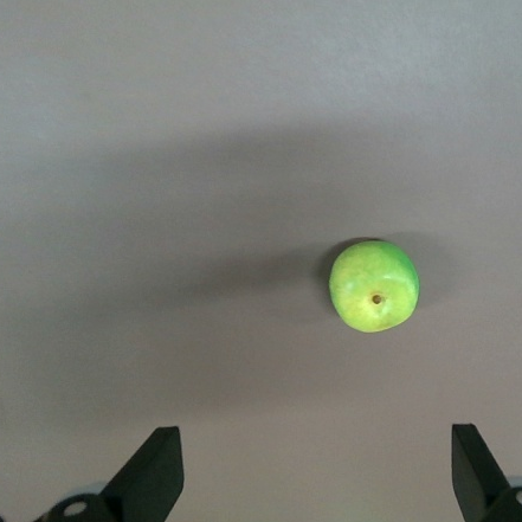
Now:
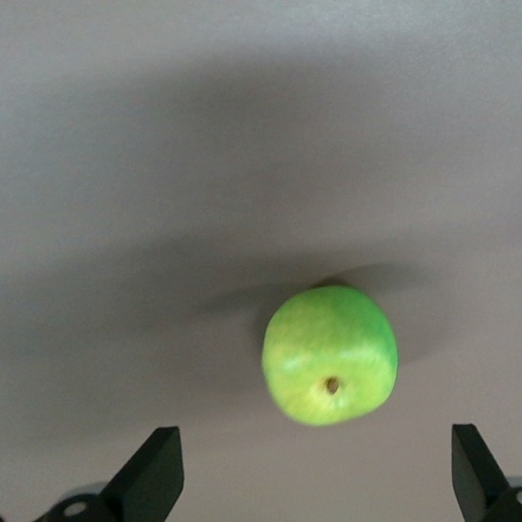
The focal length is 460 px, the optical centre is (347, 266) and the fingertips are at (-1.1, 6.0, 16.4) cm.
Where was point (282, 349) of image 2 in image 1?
[347, 271]
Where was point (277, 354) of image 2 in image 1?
[343, 274]
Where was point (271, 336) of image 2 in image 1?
[338, 265]
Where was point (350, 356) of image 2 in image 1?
[391, 277]
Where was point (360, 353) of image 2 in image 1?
[397, 275]
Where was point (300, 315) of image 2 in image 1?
[359, 251]
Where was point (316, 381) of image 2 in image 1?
[368, 293]
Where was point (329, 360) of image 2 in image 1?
[377, 278]
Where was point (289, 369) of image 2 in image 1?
[351, 284]
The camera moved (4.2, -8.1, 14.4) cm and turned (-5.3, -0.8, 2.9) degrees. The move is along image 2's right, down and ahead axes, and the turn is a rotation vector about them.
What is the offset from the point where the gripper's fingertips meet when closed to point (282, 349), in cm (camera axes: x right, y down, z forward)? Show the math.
Same point in image 1: (347, 271)
Lens distortion: small
Without the rotation = (347, 271) rotated by (5.3, 0.8, -2.9) degrees = (353, 228)
Parallax in y = 228 - 349 = -121 px
Pixels from centre = 228 - 266 = -38 px
Depth = (focal length × move down - pixels from centre × move ahead) / parallax = (460 × (-8.1) - (-38) × 14.4) / (-121) = (-3726 - (-547.2)) / (-121) = -3178.8 / (-121) = 26.3 cm
Right of the camera = (x - centre x) × depth / focal length = (282 - 347) × 26.3 / 460 = -3.7 cm
Down from the camera = (y - centre y) × depth / focal length = (349 - 266) × 26.3 / 460 = 4.7 cm
Offset = (right, down, depth) - fingertips = (-3.7, 4.7, 26.3) - (-1.1, 6.0, 16.4) = (-2.6, -1.3, 9.9) cm
Between the fingers? no
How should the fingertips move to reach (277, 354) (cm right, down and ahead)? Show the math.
Same point in image 1: (343, 274)
Lens distortion: small
Without the rotation = (343, 274) rotated by (5.3, 0.8, -2.9) degrees = (349, 231)
Parallax in y = 231 - 354 = -123 px
Pixels from centre = 231 - 266 = -35 px
Depth = (focal length × move down - pixels from centre × move ahead) / parallax = (460 × (-8.1) - (-35) × 14.4) / (-123) = (-3726 - (-504)) / (-123) = -3222 / (-123) = 26.2 cm
Right of the camera = (x - centre x) × depth / focal length = (277 - 347) × 26.2 / 460 = -4.0 cm
Down from the camera = (y - centre y) × depth / focal length = (354 - 266) × 26.2 / 460 = 5.0 cm
Offset = (right, down, depth) - fingertips = (-4.0, 5.0, 26.2) - (-1.1, 6.0, 16.4) = (-2.9, -1.0, 9.8) cm
Between the fingers? no
